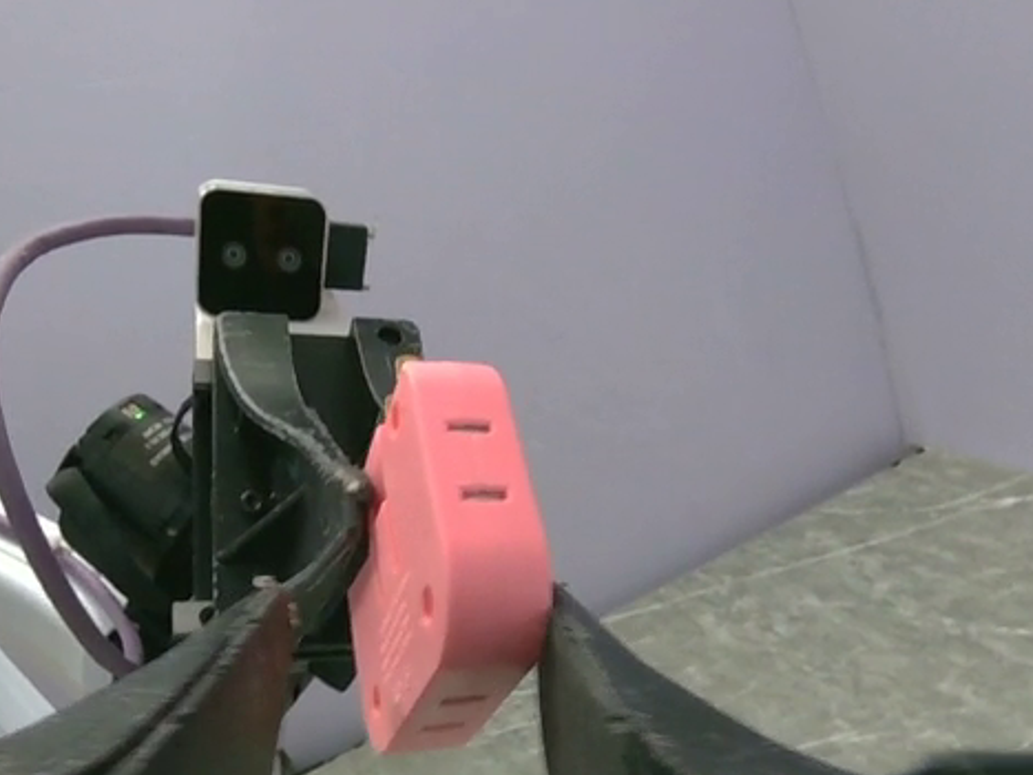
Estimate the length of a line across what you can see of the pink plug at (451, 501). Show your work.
Physical size ~ 7.0 cm
Edges: (451, 364), (451, 747)
Size in pixels = 747 - 364 = 383 px
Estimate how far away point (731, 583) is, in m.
0.78
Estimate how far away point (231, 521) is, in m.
0.23
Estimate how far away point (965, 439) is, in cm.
81.2
